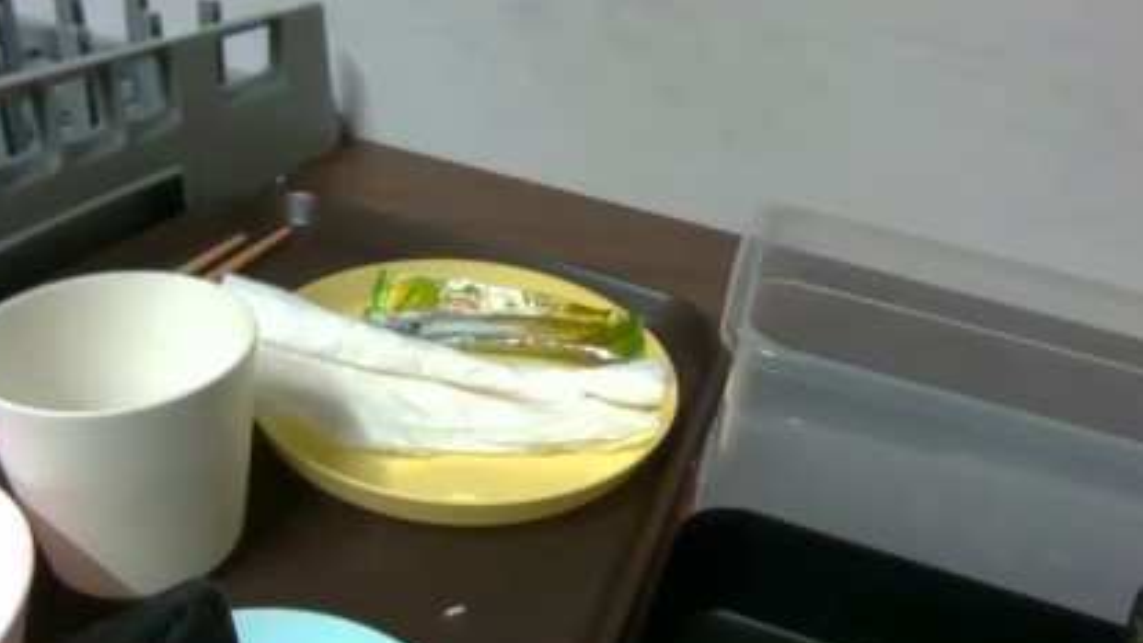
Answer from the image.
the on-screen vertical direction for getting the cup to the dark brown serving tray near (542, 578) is down
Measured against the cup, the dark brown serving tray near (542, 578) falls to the right in the image.
